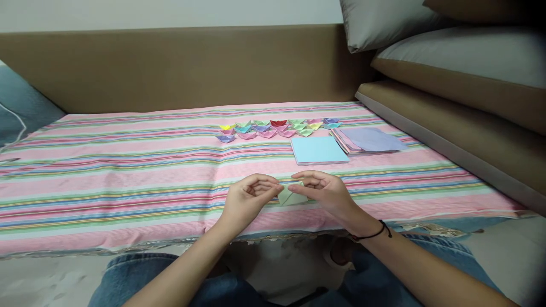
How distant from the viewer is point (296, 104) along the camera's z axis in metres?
0.65

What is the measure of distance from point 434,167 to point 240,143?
0.55 m

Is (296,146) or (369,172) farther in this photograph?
(296,146)

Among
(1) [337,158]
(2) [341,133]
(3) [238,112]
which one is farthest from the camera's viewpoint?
(3) [238,112]

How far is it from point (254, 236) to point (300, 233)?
15.2cm

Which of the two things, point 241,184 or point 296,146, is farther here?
point 296,146

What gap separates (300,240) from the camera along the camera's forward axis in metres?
0.59

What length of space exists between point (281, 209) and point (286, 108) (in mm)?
545

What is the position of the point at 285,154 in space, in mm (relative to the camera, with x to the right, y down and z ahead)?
(56, 1, 428)

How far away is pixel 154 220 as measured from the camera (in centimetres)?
28.7

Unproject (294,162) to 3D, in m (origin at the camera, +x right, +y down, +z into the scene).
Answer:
(0.078, 0.030, 0.393)

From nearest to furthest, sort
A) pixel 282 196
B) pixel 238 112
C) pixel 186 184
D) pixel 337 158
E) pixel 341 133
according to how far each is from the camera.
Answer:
pixel 282 196 → pixel 186 184 → pixel 341 133 → pixel 337 158 → pixel 238 112

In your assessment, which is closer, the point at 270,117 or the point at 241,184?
the point at 241,184

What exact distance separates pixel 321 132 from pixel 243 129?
28.8cm

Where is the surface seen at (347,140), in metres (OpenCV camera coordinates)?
(0.240, -0.054, 0.409)

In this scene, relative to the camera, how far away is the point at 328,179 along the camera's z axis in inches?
9.00

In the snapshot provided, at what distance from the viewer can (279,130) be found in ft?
1.64

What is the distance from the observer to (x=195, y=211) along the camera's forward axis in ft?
1.00

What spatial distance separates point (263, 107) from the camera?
66.7cm

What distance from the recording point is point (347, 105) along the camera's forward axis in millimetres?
662

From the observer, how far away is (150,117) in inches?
24.85

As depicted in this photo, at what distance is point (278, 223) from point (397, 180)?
31.9 cm

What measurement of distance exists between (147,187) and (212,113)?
46.9 centimetres
